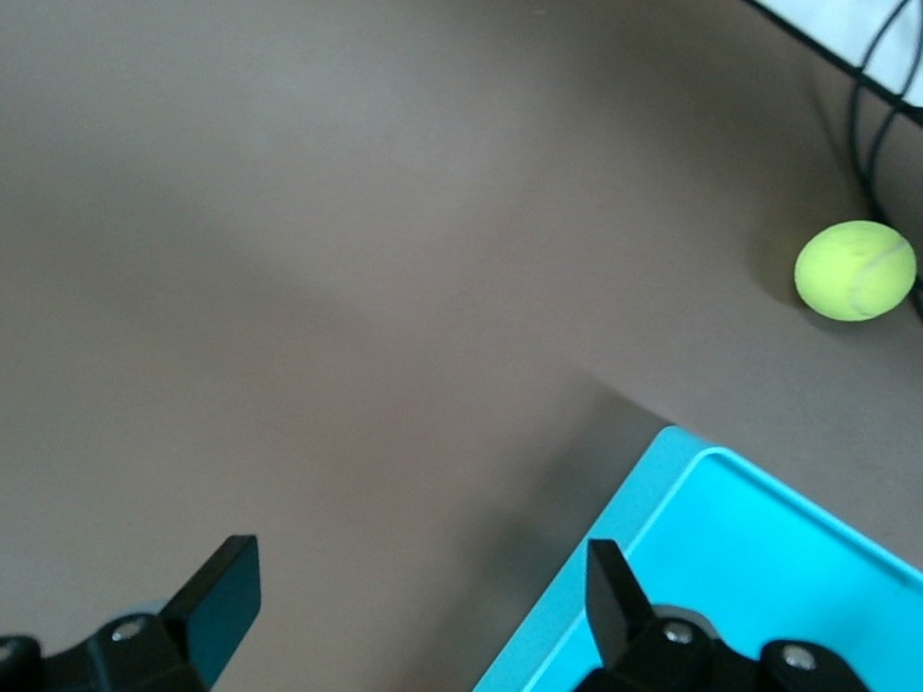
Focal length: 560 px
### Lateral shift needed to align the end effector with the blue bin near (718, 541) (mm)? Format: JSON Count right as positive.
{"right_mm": 213}

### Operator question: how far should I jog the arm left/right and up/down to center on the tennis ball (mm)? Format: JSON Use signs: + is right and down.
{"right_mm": 264, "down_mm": -89}

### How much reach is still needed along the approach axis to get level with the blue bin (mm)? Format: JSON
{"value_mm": 258}

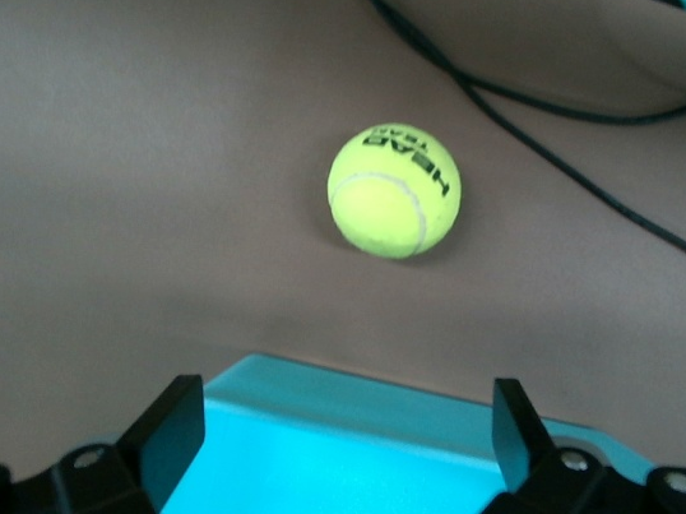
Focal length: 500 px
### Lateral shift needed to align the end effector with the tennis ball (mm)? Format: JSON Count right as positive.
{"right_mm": 16}

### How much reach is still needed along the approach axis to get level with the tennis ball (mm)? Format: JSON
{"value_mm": 68}

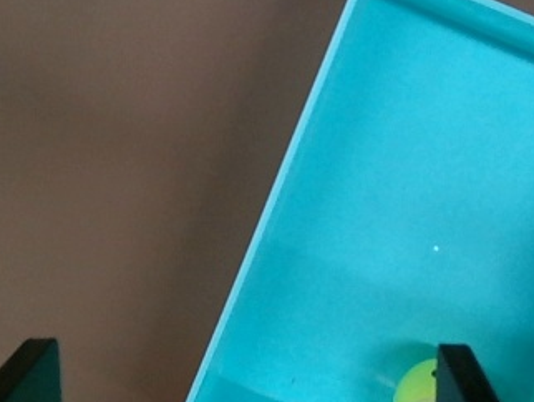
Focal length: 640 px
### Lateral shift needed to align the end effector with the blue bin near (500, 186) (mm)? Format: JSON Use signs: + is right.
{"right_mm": 151}

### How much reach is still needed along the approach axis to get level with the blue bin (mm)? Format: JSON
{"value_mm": 267}

